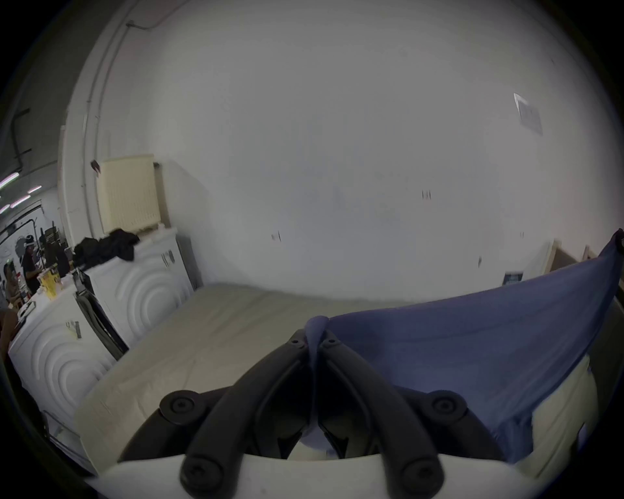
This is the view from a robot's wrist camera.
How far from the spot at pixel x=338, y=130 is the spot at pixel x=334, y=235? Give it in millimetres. 422
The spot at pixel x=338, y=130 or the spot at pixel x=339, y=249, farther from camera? spot at pixel x=339, y=249
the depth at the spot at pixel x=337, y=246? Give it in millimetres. 784
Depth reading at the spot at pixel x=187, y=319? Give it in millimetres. 648
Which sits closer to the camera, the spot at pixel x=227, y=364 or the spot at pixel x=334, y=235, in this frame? spot at pixel x=227, y=364
